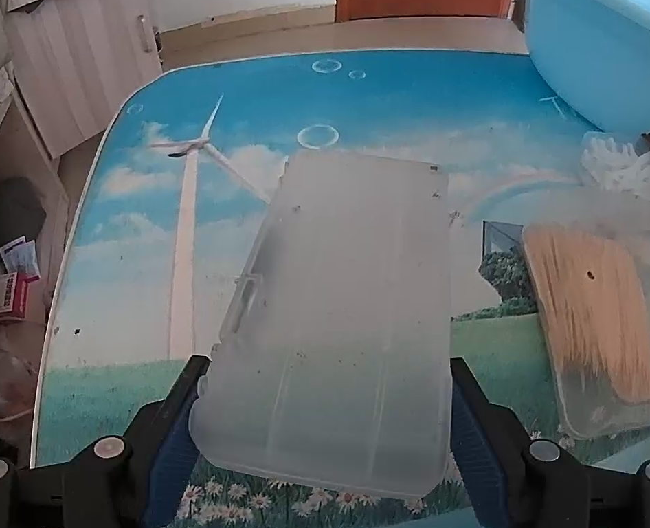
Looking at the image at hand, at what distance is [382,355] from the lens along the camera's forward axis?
100 mm

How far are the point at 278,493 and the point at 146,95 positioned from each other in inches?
9.56

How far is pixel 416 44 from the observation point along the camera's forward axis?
140.5 centimetres

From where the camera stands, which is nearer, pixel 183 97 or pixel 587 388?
pixel 587 388

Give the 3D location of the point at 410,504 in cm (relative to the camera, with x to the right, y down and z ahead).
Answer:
(2.5, 7.0, 10.7)

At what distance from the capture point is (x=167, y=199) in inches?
7.14

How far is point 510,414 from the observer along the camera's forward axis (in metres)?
0.085

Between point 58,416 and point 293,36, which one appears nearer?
point 58,416

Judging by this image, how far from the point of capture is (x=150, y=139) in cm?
21.1

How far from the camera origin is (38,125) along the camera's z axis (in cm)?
76.1

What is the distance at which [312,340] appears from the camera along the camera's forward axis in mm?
103

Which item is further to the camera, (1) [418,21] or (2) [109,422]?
(1) [418,21]

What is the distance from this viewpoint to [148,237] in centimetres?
16.8

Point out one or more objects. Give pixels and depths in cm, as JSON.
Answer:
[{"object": "light blue basin", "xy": [645, 49], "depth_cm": 15.6}, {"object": "table", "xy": [391, 104], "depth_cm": 22.6}, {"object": "flat translucent plastic case", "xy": [343, 304], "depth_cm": 11.0}]

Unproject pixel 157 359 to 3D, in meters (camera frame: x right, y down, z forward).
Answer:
(-0.057, 0.033, 0.135)

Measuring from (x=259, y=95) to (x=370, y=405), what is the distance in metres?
0.200

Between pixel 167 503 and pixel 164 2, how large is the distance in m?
1.605

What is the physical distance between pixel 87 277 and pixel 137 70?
917 millimetres
